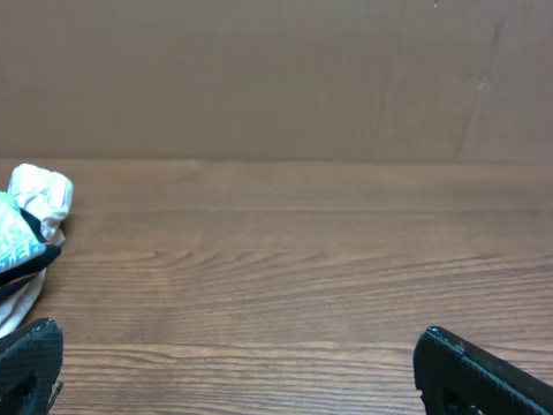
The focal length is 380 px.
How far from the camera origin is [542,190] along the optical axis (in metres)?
0.58

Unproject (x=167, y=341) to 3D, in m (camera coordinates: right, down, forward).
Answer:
(-0.088, 0.108, 0.293)

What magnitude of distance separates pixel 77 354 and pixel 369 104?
20.16 inches

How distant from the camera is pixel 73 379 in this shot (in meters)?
0.26

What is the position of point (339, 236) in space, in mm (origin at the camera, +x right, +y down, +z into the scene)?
(71, 34, 441)

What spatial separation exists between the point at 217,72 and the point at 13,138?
35.7 centimetres

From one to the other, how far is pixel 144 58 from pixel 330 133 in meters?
0.30

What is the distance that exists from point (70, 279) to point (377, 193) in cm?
40.4

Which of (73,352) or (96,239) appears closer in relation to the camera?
(73,352)

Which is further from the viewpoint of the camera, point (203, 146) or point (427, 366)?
point (203, 146)

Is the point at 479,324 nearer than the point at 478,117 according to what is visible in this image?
Yes

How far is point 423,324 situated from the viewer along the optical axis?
333 mm

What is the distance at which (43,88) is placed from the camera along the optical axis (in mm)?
539

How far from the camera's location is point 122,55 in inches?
20.64

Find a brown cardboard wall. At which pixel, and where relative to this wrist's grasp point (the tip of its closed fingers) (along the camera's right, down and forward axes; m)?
(252, 75), offset (-0.026, -0.230, 0.459)

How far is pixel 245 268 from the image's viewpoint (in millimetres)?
380

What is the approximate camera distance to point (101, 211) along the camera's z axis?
454mm

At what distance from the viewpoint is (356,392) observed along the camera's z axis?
0.27m
